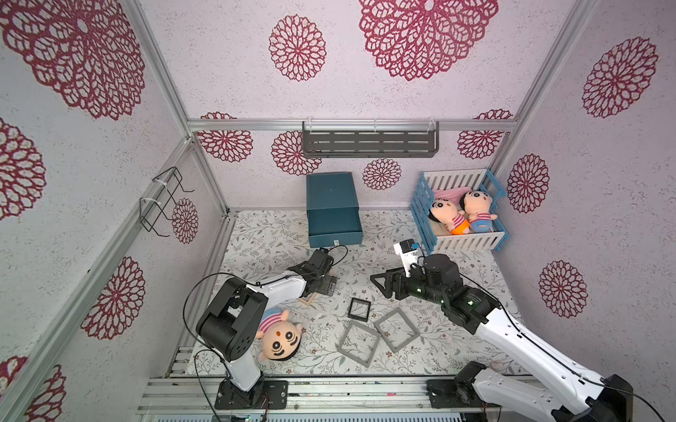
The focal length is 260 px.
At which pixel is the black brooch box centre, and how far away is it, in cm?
(359, 309), 93.0 cm
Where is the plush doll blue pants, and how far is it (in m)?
(477, 203), 1.045 m
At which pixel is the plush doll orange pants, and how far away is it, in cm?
(444, 211), 104.9 cm
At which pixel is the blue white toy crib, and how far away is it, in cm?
(452, 210), 103.8 cm
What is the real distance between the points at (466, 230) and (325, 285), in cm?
60.0
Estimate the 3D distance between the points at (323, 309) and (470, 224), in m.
0.671
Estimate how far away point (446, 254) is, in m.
0.575
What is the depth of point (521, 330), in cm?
48.1
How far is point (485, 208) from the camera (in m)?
1.038
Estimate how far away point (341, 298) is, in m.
0.956
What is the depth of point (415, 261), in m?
0.657
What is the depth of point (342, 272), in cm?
102.6
